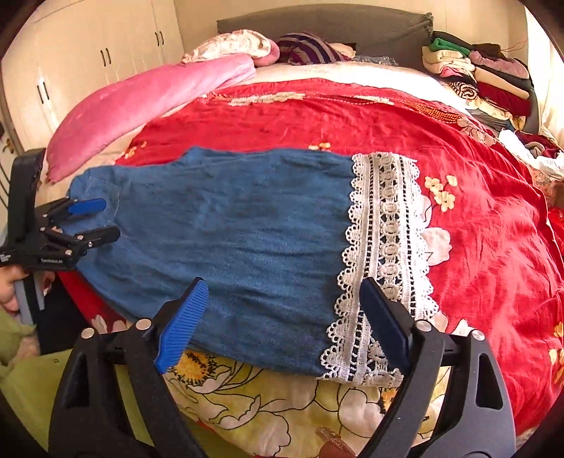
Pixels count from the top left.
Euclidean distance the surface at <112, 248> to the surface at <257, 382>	21.5 centimetres.
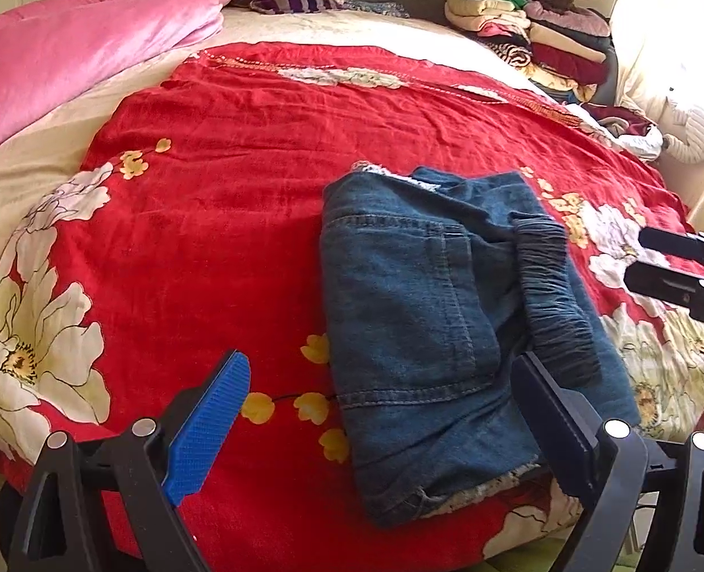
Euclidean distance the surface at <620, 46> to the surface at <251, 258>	216.9 centimetres.
